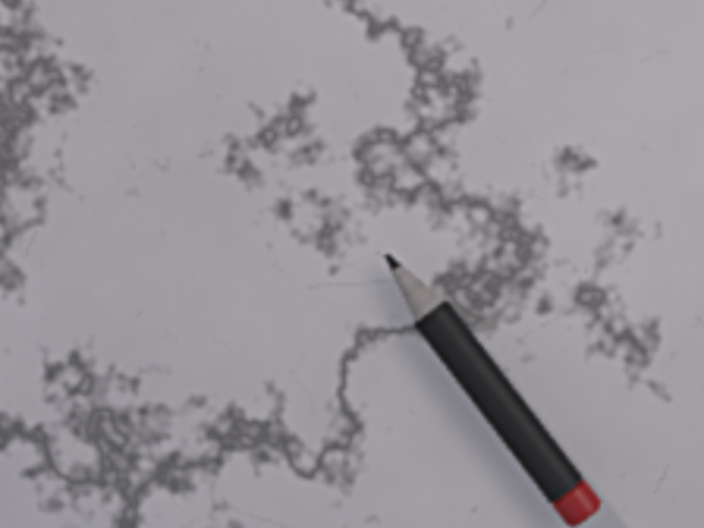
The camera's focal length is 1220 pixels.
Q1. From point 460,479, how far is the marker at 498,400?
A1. 27 millimetres

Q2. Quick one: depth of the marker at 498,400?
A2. 315 millimetres

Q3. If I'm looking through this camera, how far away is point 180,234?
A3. 342 millimetres

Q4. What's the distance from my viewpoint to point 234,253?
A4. 340 millimetres

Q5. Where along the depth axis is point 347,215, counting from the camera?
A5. 335 millimetres

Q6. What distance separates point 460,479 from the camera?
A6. 327 millimetres

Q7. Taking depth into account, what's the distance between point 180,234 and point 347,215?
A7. 46 millimetres

